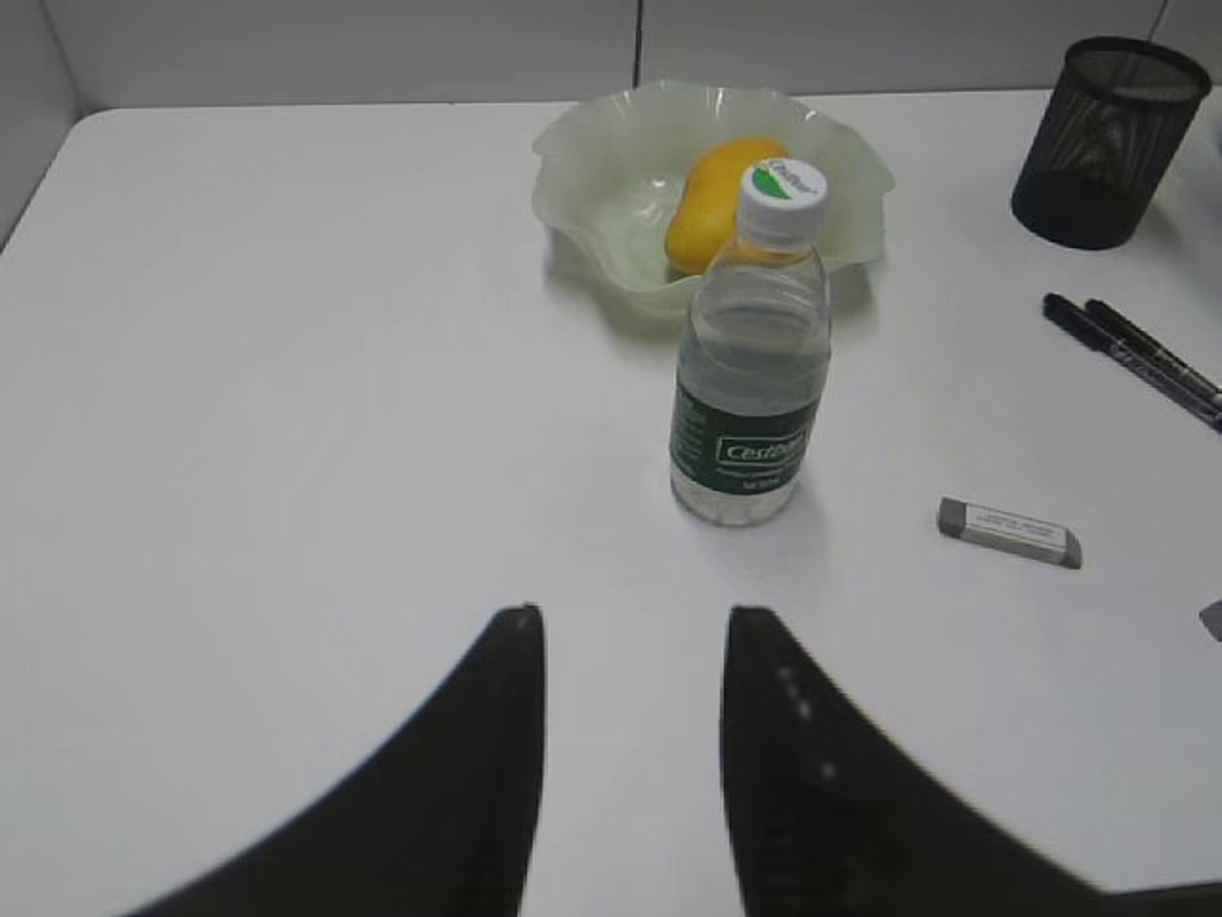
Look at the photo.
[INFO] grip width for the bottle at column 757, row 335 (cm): 6
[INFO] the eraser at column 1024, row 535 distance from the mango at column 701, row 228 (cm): 23
